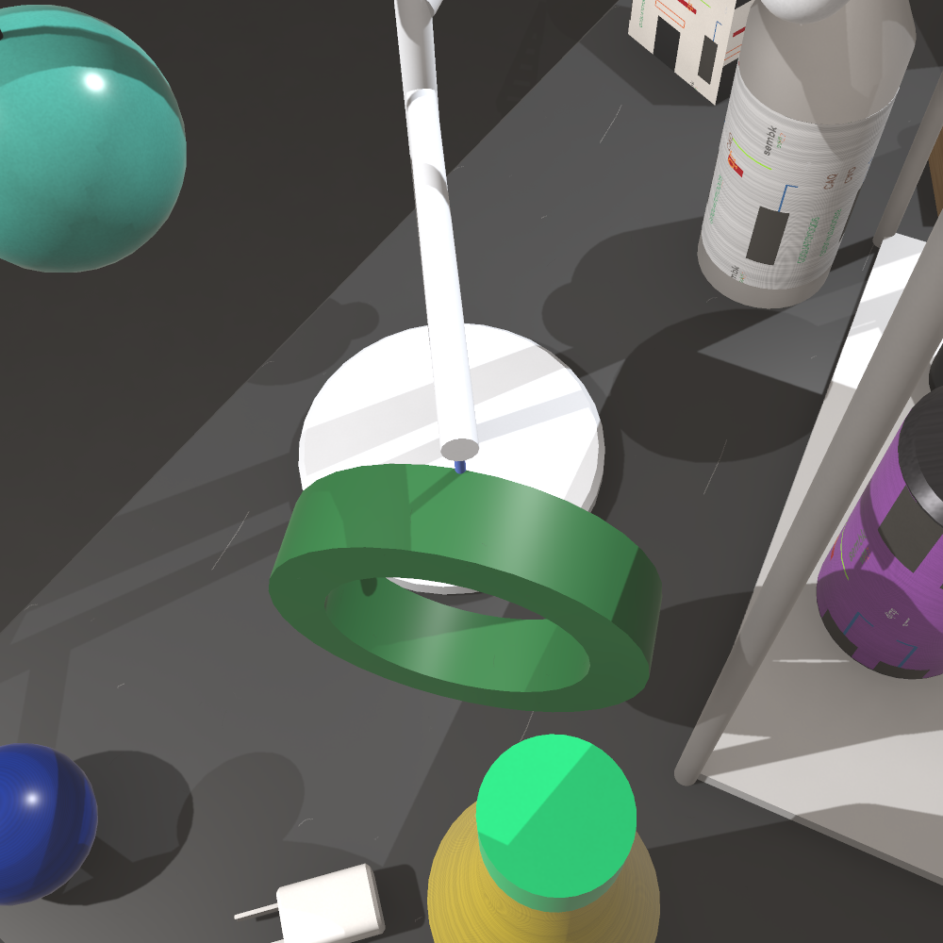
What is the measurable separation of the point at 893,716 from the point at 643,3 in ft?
1.329

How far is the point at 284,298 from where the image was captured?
5.156ft

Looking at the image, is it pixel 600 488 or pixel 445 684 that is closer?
pixel 445 684

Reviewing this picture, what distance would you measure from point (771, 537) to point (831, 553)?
45 mm

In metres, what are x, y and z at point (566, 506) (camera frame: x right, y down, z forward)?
(0.024, 0.009, 0.282)

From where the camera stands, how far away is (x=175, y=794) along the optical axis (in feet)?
1.463

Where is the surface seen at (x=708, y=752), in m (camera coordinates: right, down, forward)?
(0.084, 0.099, 0.401)

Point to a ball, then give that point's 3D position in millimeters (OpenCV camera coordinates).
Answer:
[82,141], at (-92, -78, 267)

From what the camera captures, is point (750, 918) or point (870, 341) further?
point (870, 341)

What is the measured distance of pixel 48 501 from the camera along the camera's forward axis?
1.423m

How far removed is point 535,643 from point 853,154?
260mm

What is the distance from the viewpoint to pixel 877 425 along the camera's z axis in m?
0.211

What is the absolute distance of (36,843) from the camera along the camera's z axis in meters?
0.391

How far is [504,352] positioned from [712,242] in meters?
0.115

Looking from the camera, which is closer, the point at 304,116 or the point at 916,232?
the point at 916,232

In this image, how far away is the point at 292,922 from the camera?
403 millimetres

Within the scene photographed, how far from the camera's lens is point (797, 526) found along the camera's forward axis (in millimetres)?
255

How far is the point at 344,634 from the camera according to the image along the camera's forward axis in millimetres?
335
